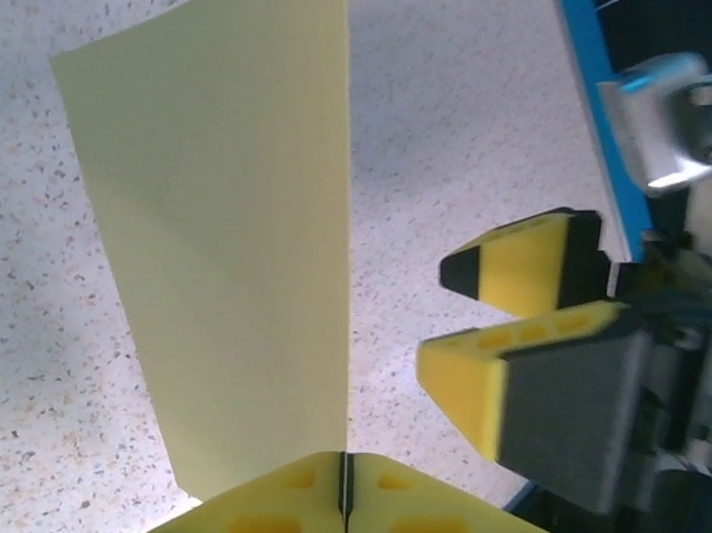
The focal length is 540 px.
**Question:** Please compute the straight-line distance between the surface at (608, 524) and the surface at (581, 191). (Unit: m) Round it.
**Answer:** The distance is about 0.31 m.

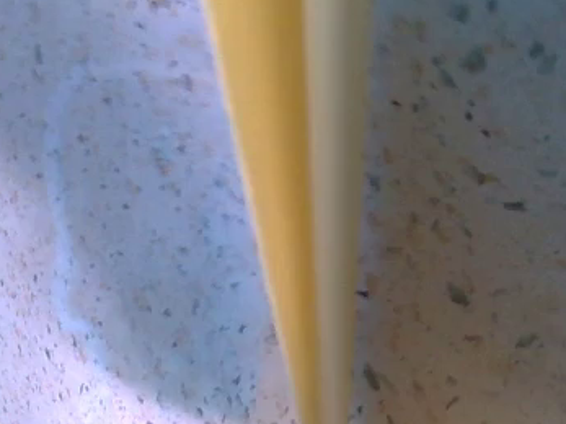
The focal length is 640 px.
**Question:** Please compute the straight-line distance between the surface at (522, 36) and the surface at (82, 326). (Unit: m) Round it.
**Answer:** The distance is about 0.16 m.

